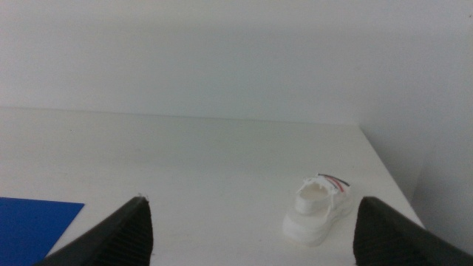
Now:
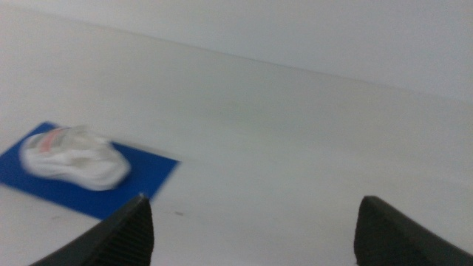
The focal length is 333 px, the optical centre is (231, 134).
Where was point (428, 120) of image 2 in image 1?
[302, 138]
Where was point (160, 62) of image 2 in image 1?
[53, 129]
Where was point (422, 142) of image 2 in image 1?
[299, 153]
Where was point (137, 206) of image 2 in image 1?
on the gripper
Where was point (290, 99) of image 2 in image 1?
[185, 140]
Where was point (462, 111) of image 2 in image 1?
[328, 129]
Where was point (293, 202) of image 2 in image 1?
[192, 216]
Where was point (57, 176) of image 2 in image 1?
out of view
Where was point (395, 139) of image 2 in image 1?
[278, 155]
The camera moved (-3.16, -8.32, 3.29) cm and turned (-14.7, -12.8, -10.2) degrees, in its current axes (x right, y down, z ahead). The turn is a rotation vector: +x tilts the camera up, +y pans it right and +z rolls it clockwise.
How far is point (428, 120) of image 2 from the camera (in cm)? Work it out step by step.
Same point in image 1: (302, 138)
Lens distortion: small
Corrected for the turn = (302, 138) rotated by (14.7, 12.8, 10.2) degrees = (394, 69)
Parallax in y = 69 - 120 = -51 px
Pixels from centre = 69 - 134 = -65 px
Depth = (focal length × move down - pixels from centre × move ahead) / parallax = (333 × (-8.32) - (-65) × 3.29) / (-51) = (-2770.56 - (-213.85)) / (-51) = -2556.71 / (-51) = 50.1 cm
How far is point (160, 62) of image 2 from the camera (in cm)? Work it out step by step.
Same point in image 1: (53, 129)
Lens distortion: small
Corrected for the turn = (53, 129) rotated by (14.7, 12.8, 10.2) degrees = (145, 21)
Parallax in y = 21 - 62 = -41 px
Pixels from centre = 21 - 134 = -113 px
Depth = (focal length × move down - pixels from centre × move ahead) / parallax = (333 × (-8.32) - (-113) × 3.29) / (-41) = (-2770.56 - (-371.77)) / (-41) = -2398.79 / (-41) = 58.5 cm
